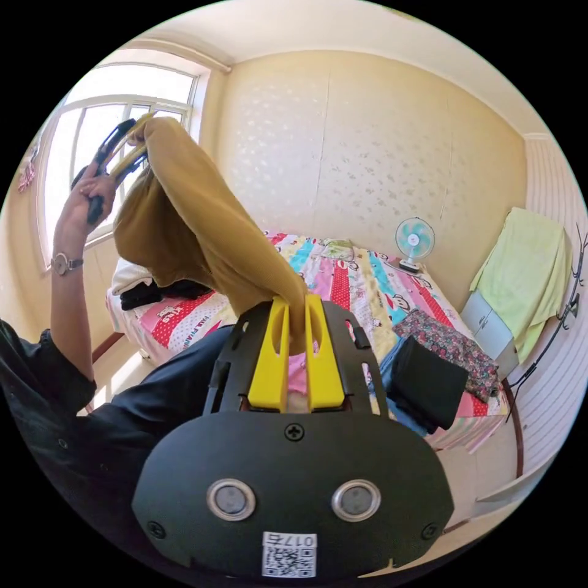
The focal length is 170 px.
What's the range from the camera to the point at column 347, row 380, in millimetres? 65 millimetres.
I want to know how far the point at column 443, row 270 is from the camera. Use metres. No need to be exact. I'd say 1.41 metres.
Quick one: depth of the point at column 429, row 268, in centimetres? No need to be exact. About 146 centimetres.
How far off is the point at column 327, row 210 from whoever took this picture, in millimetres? I'd estimate 1584 millimetres.
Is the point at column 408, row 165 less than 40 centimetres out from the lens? no
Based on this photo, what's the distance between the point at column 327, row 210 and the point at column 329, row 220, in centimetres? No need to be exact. I get 11 centimetres.
